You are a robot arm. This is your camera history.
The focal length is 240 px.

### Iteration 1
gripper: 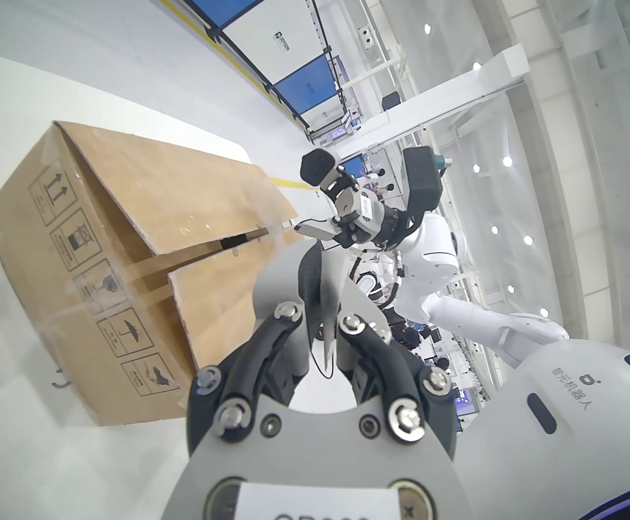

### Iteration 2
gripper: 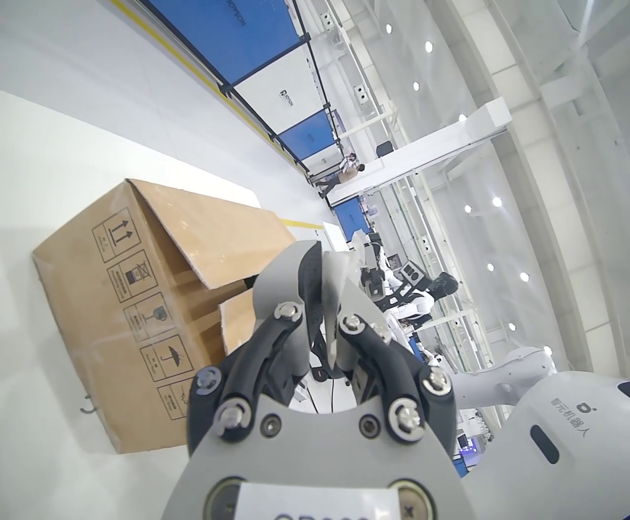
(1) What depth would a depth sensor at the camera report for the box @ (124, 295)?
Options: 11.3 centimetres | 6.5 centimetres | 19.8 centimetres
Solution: 19.8 centimetres
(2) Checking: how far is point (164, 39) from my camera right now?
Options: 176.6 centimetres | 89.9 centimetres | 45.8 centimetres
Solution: 176.6 centimetres
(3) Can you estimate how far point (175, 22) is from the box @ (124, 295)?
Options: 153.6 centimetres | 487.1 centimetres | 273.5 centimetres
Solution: 273.5 centimetres
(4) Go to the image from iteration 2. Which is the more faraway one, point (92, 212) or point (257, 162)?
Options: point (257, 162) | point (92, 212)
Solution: point (257, 162)
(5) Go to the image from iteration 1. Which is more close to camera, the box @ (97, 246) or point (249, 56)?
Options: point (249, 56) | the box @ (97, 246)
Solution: the box @ (97, 246)
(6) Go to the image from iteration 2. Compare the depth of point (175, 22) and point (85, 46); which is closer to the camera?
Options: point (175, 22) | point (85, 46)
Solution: point (85, 46)
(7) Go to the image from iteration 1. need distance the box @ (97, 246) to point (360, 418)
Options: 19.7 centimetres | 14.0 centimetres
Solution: 19.7 centimetres
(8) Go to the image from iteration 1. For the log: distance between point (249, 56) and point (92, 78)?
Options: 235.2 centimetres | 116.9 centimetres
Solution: 235.2 centimetres
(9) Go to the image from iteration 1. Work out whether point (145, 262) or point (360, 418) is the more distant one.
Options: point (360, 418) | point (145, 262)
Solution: point (145, 262)
